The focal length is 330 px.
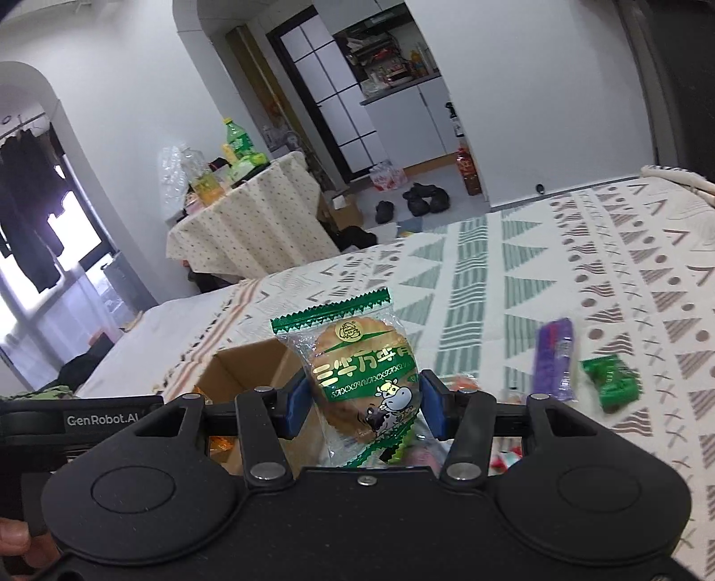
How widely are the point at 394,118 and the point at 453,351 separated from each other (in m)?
2.563

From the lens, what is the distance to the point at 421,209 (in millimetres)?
1918

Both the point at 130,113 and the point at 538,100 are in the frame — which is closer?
the point at 538,100

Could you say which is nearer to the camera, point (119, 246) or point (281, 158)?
point (281, 158)

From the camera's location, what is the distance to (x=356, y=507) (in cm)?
4.8

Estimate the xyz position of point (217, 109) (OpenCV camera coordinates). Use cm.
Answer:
(-82.9, -102.5, 151.2)

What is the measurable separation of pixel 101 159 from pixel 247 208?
120.1cm

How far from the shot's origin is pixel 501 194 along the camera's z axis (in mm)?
1467

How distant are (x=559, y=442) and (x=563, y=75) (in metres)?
1.547

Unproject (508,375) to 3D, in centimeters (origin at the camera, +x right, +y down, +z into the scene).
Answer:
(14.3, 8.2, 30.9)

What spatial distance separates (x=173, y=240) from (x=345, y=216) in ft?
4.293

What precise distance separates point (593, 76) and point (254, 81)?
309.3 cm

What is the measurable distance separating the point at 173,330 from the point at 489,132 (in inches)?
57.80

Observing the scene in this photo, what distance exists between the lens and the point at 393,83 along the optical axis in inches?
93.40

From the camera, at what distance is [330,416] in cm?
12.3

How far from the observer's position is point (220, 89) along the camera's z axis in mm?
1556

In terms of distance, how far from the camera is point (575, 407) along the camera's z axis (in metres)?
0.238

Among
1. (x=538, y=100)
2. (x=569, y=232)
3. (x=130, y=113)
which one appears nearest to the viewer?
(x=569, y=232)

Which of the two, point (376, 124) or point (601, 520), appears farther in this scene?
point (376, 124)

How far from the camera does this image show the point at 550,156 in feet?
4.101

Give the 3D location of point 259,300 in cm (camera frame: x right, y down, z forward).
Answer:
(-26.3, 1.6, 78.9)

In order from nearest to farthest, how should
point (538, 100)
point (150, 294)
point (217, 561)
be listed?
1. point (217, 561)
2. point (538, 100)
3. point (150, 294)

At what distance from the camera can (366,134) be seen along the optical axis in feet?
10.099
